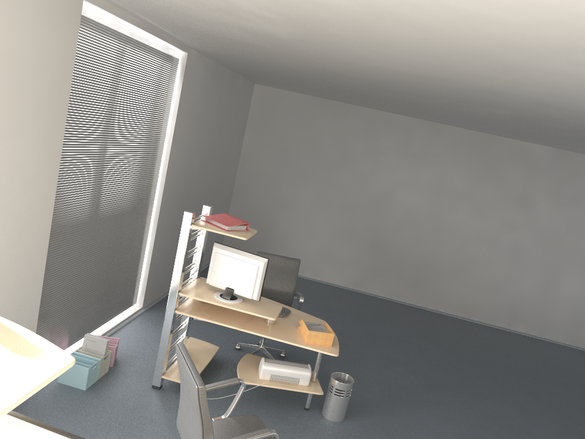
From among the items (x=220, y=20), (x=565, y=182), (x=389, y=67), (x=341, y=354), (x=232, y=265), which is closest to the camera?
(x=220, y=20)

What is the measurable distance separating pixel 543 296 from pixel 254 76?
223 inches

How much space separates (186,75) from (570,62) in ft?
13.2

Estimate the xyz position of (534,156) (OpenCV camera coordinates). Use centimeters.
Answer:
(375, -97, 796)

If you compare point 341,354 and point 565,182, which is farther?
point 565,182

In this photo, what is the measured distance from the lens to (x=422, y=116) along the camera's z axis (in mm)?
7513

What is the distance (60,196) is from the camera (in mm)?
3891

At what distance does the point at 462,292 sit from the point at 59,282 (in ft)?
20.8

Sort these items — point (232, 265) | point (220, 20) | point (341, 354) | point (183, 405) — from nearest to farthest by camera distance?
1. point (183, 405)
2. point (220, 20)
3. point (232, 265)
4. point (341, 354)

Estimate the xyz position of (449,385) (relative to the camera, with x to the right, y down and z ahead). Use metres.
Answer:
(1.77, 1.87, 5.78)

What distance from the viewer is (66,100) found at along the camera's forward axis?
357cm

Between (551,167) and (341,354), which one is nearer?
(341,354)

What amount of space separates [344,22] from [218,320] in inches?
101

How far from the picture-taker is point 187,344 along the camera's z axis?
5050 millimetres

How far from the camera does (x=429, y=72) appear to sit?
3.70 metres

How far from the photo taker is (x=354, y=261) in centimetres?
861

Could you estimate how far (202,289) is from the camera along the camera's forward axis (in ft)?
14.5

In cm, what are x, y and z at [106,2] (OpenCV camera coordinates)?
(-136, -158, 376)

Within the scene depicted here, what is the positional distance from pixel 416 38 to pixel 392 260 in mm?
6082

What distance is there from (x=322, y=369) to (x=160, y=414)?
1.97 meters

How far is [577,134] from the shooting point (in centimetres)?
548

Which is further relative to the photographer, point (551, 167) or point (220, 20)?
point (551, 167)

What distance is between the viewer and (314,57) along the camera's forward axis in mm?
4180
